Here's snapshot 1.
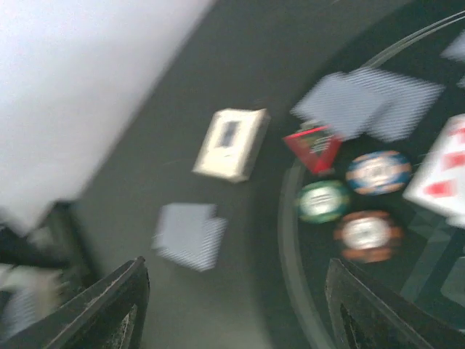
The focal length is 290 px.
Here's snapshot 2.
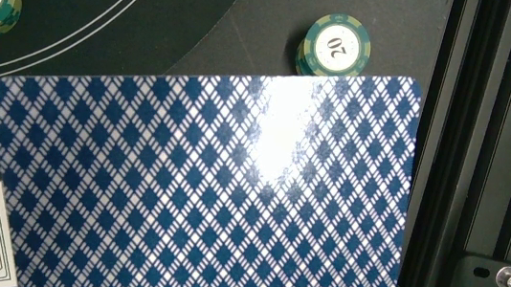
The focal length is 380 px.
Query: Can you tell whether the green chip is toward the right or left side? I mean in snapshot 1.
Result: right
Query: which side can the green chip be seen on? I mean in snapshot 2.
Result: right
